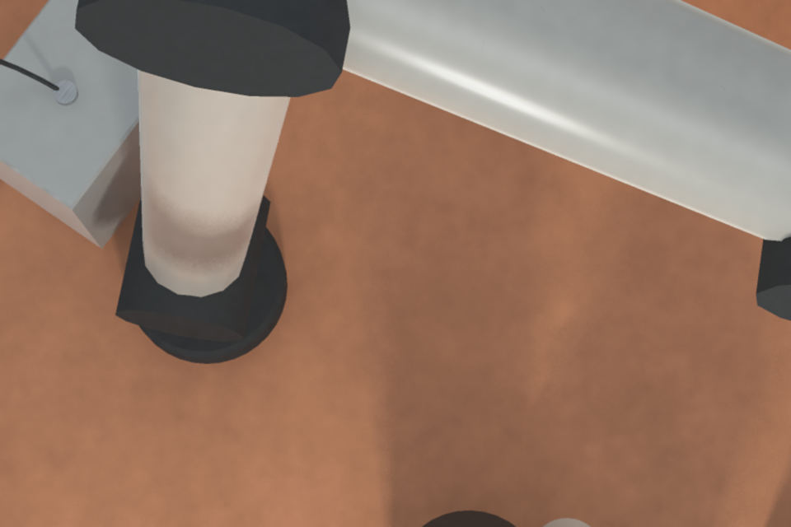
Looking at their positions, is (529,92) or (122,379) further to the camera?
(122,379)

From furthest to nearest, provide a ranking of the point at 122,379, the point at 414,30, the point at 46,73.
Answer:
1. the point at 122,379
2. the point at 46,73
3. the point at 414,30

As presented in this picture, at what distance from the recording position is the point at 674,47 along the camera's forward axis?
22.46 inches

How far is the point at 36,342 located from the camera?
1.218m

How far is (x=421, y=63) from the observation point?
0.552 meters

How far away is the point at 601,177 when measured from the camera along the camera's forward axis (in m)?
1.244

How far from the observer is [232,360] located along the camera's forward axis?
121.6cm

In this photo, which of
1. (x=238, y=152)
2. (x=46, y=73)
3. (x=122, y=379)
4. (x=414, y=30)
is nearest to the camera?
(x=414, y=30)

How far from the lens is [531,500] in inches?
47.03

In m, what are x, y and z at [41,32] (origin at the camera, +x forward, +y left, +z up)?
(1.141, 0.239, 0.156)

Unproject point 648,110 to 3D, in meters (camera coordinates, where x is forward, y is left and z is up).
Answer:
(0.570, -0.086, 0.052)

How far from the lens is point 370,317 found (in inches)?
48.12

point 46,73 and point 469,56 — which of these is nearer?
point 469,56

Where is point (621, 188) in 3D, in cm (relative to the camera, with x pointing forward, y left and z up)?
(124.3, -16.7, 5.6)

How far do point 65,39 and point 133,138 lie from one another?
0.081 metres

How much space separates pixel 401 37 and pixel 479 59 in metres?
0.027

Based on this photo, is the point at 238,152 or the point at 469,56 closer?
the point at 469,56

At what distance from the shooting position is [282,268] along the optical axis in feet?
3.926

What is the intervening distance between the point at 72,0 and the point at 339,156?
0.749ft

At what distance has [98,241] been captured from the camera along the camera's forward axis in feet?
3.977

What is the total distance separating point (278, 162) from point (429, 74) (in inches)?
27.48

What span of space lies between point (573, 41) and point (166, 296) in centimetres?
57.3

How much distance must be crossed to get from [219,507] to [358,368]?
140 millimetres
